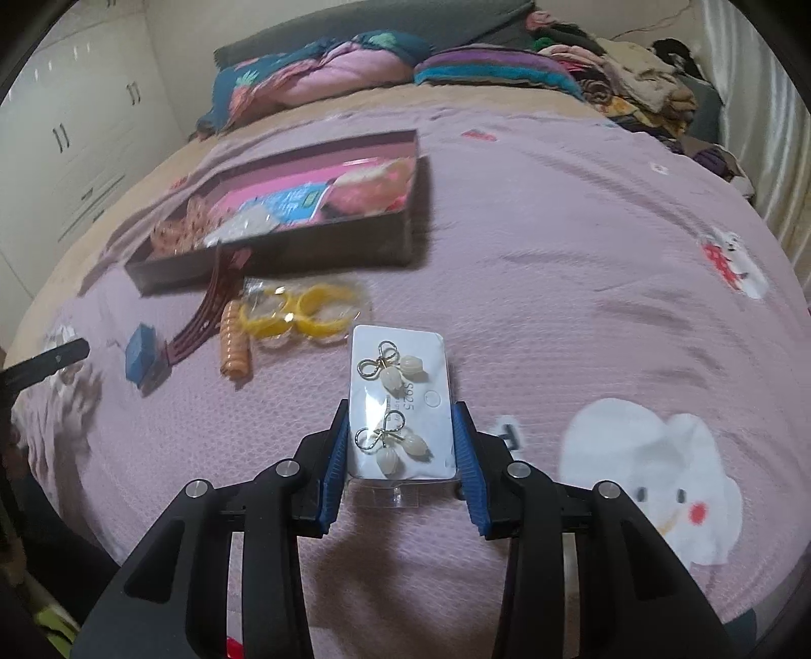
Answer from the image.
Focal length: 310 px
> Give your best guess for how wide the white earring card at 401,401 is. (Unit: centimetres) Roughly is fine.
Roughly 4 centimetres
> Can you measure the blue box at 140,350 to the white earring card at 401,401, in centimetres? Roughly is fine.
Roughly 19 centimetres
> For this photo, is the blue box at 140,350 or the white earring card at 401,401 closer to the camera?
The white earring card
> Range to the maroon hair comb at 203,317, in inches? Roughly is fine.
Roughly 7 inches
